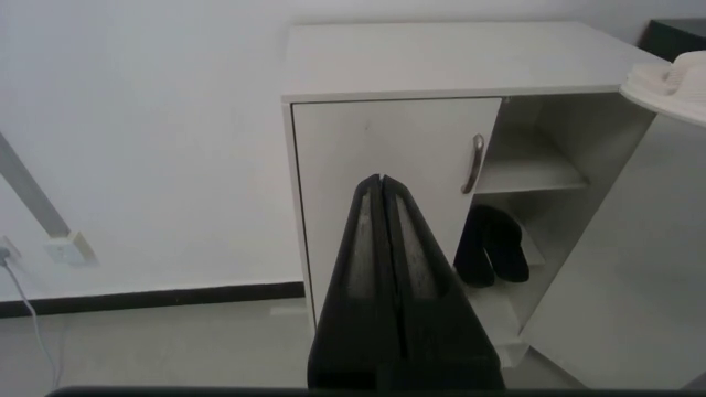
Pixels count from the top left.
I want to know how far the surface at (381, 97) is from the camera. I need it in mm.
I'd say 432mm.

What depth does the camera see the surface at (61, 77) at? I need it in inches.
Looks like 26.8in.

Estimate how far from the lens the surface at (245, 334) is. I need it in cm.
I'd estimate 109.1cm.

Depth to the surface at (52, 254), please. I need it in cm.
About 94.1cm.

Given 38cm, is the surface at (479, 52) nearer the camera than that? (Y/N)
N

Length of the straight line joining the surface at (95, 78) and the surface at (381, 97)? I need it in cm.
roughly 59.6cm

